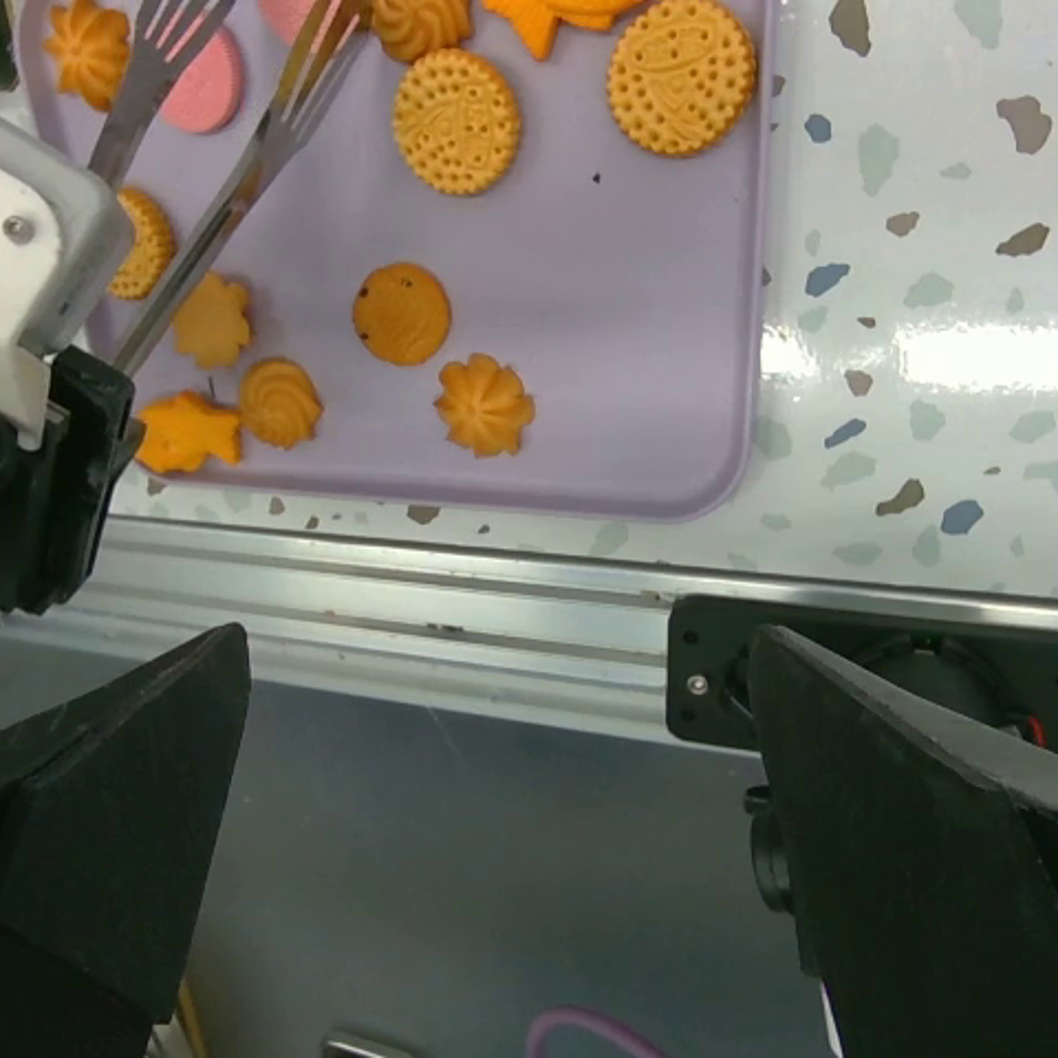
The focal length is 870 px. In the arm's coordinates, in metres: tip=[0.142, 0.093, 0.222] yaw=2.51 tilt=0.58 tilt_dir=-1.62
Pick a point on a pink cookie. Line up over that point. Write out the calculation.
Pink cookie: at (203, 89)
Spot straight below the gripper: (689, 385)
Gap right in the image ~ -0.200 m
Gap up in the image ~ 0.108 m
Image right, in the arm's axes = (cos(yaw), sin(yaw)) = (cos(2.51), sin(2.51)) = (-0.807, 0.590)
Image up, in the arm's axes = (-sin(yaw), cos(yaw)) = (-0.590, -0.807)
Move = gap right * image right + gap up * image up = -0.200 * (-0.807, 0.590) + 0.108 * (-0.590, -0.807) = (0.098, -0.205) m
Goal = tip + move = (0.142, 0.093) + (0.098, -0.205) = (0.240, -0.112) m
Length of the move = sqrt(0.098**2 + (-0.205)**2) = 0.227 m
Lined up before moving (within 0.02 m)? 0.227 >= 0.02, so no
